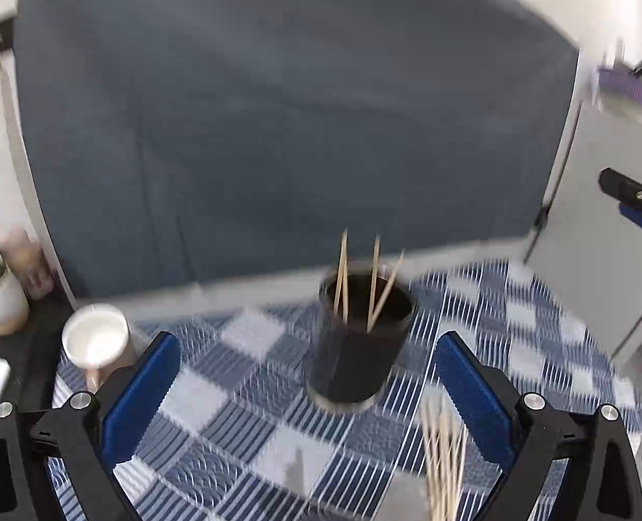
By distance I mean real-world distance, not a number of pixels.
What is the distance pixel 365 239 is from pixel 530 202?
55.6 centimetres

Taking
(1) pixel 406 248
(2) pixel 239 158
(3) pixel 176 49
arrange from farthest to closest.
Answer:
(1) pixel 406 248 > (2) pixel 239 158 > (3) pixel 176 49

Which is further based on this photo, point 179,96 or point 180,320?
point 180,320

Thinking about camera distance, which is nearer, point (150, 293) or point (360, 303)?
point (360, 303)

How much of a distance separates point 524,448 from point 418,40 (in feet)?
1.72

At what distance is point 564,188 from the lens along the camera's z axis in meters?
0.75

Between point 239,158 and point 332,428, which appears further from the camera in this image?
point 239,158

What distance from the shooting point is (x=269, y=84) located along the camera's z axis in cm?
36.5

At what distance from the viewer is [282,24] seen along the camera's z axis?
320 millimetres

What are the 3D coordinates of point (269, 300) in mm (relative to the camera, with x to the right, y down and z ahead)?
(-88, 69, 532)

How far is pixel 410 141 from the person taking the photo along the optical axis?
0.50 metres

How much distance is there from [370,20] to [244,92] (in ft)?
0.69

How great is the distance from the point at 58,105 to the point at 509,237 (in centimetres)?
105.0

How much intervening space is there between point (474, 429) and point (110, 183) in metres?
0.47

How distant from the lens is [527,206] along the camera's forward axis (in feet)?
2.49

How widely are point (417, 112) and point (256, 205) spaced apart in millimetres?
308

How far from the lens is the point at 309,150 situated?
445mm

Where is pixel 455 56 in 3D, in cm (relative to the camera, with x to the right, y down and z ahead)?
(23.8, -34.6, 42.3)

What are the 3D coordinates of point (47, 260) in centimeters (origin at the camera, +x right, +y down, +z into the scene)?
(-44.8, 0.6, 37.4)

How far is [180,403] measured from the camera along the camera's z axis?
1.138ft

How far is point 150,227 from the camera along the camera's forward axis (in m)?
0.42

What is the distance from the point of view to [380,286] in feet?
1.20

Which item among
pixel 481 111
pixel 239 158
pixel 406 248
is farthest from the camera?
pixel 406 248
